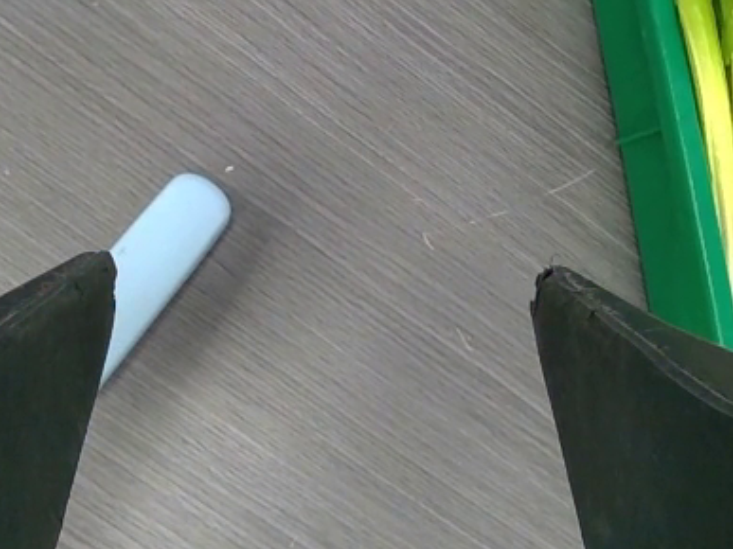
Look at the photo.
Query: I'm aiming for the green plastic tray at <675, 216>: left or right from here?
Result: Right
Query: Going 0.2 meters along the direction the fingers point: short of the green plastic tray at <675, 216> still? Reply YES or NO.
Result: NO
